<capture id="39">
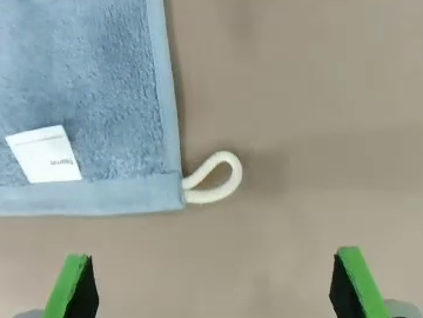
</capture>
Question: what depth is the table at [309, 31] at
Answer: about 186 mm

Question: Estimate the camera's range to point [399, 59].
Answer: about 188 mm

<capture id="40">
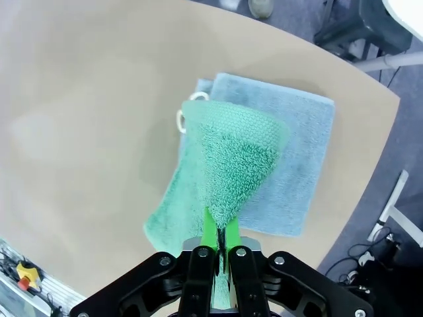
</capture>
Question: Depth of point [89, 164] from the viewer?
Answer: about 342 mm

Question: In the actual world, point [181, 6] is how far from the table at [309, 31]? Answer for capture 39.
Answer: about 60 mm

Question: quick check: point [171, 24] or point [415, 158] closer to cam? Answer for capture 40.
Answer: point [171, 24]

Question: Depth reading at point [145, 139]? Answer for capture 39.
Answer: about 206 mm

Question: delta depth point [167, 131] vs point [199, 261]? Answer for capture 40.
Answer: about 220 mm

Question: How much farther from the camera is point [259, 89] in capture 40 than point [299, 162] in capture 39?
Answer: 73 mm

